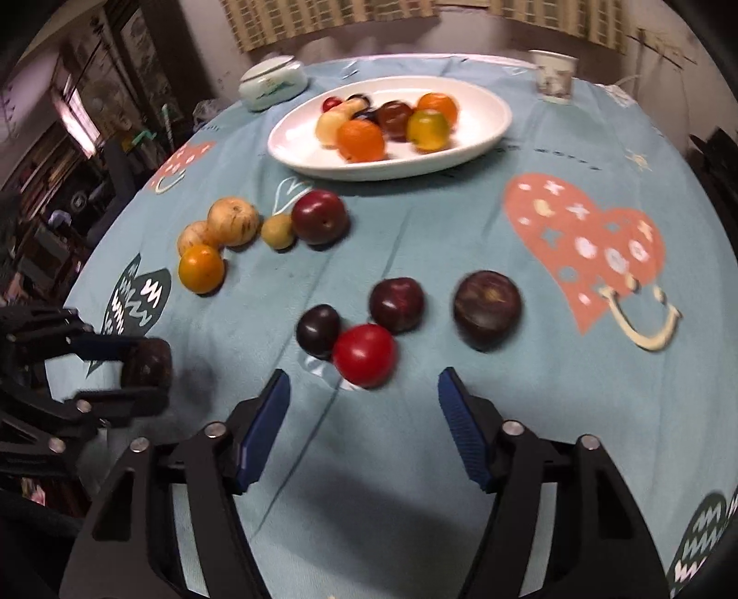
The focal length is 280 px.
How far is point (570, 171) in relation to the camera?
191 millimetres

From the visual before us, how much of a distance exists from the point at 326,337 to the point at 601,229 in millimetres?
214

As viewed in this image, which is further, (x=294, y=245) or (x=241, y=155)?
(x=241, y=155)

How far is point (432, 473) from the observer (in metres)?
0.116

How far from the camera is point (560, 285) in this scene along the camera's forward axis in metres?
0.147

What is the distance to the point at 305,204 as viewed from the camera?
18.2 centimetres

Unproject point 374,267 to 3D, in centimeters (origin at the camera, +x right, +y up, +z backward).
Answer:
(0.6, 2.1, -18.1)

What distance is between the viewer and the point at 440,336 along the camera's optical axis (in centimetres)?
15.1

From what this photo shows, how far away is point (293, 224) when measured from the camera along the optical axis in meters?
0.188

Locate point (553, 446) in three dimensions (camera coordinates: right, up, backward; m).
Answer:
(0.059, -0.046, -0.066)

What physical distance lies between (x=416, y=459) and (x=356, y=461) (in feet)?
0.099

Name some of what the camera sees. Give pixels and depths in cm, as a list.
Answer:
- white plate [489,125]: 22.3 cm

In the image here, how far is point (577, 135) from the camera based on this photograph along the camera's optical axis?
21.8 cm

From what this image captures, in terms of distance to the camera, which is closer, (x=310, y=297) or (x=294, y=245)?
(x=310, y=297)

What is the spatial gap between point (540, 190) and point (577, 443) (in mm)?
197

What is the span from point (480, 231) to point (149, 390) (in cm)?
22.0

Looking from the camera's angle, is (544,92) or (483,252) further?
(544,92)

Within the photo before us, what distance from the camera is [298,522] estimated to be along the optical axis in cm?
11.1
